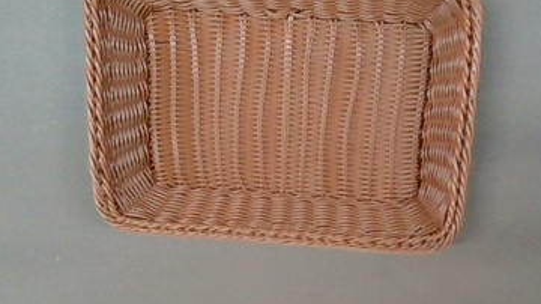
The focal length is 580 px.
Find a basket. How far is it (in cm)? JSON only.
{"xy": [277, 103], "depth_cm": 57.6}
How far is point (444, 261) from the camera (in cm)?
61.1
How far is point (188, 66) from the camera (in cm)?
57.1
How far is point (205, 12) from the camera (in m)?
0.557
